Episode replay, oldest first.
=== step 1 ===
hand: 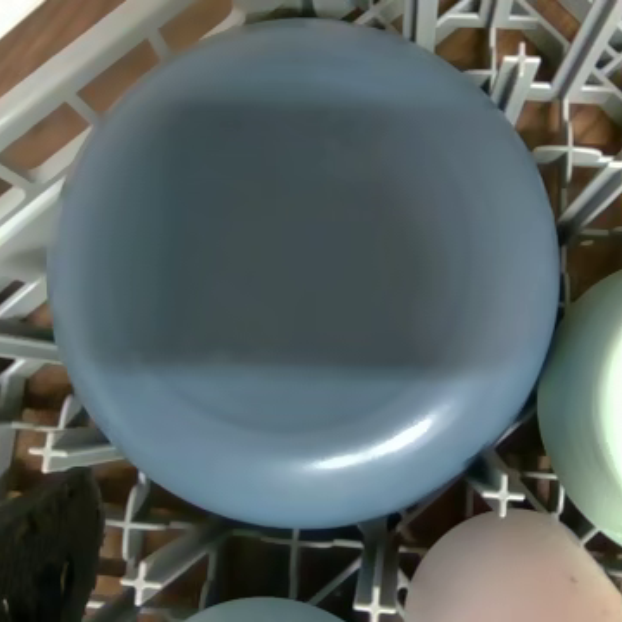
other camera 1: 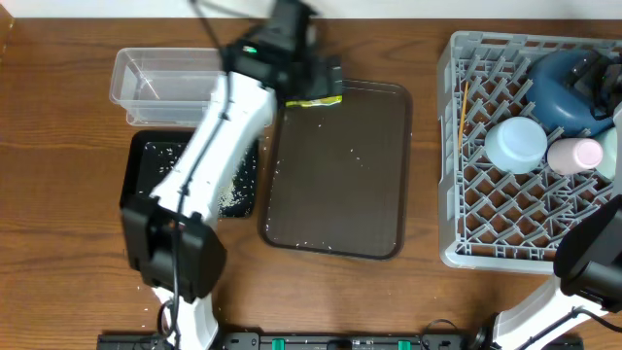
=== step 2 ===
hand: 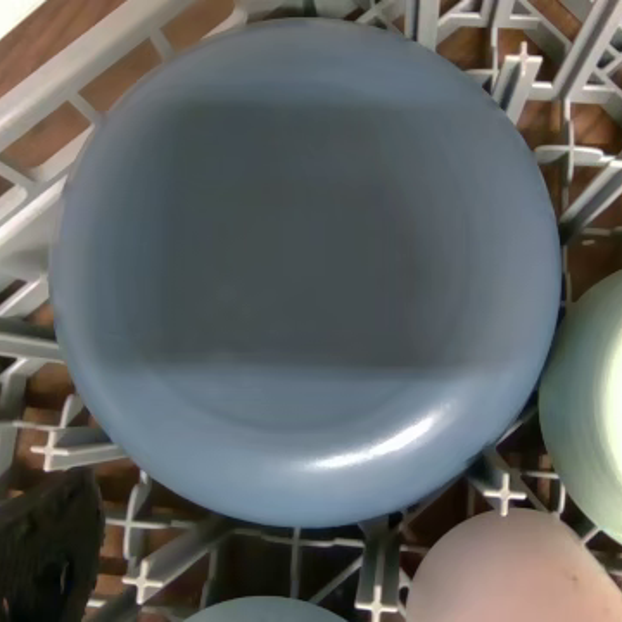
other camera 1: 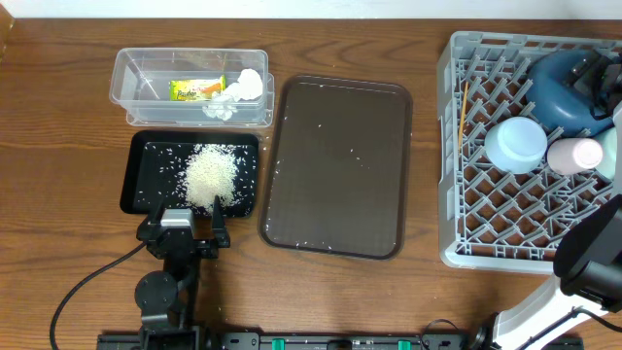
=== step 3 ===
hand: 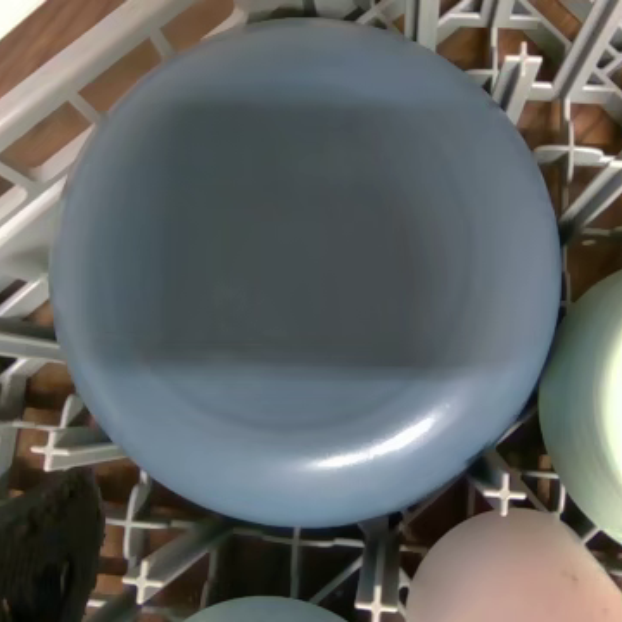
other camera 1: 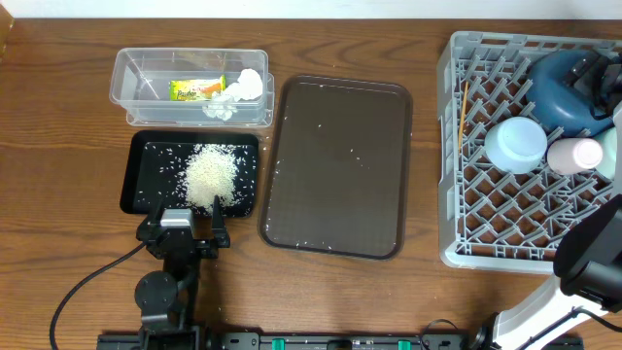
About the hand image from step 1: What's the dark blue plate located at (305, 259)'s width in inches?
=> 6.8 in wide.
